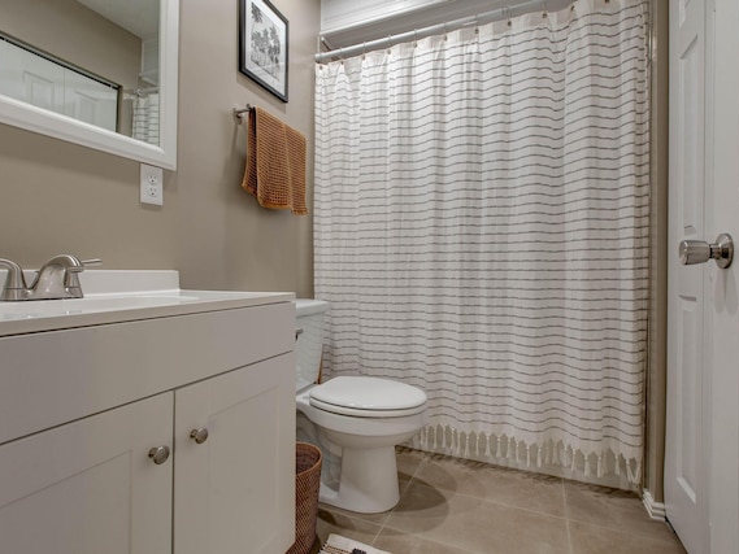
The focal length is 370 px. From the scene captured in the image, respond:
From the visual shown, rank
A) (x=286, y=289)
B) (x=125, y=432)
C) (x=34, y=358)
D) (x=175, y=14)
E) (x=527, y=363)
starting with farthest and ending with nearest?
(x=286, y=289), (x=527, y=363), (x=175, y=14), (x=125, y=432), (x=34, y=358)

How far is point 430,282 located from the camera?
1.76 m

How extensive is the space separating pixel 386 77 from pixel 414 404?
157 cm

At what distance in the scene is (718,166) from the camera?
0.61 m

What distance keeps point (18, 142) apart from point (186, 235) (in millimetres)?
476

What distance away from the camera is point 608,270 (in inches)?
57.5

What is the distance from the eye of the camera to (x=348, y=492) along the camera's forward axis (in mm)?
1456

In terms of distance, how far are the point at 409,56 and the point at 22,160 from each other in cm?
160

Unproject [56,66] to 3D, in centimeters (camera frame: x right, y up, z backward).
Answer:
(-79, 53, -97)

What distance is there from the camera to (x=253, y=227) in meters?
1.61

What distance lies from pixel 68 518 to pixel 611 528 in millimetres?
1611

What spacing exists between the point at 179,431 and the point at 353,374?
131 centimetres

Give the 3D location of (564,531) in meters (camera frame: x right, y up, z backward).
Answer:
(0.70, -0.91, -1.30)

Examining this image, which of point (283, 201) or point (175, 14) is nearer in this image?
point (175, 14)

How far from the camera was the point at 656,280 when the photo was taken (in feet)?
4.36

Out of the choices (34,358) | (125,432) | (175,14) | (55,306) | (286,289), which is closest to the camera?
(34,358)

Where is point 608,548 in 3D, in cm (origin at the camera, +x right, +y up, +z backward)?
(80, -91, -121)

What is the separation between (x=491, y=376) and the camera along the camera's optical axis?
65.0 inches

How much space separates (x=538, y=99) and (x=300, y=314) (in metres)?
1.37

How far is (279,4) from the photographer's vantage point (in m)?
1.76

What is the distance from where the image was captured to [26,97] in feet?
2.97

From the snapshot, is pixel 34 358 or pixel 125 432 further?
pixel 125 432

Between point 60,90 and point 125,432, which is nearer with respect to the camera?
point 125,432
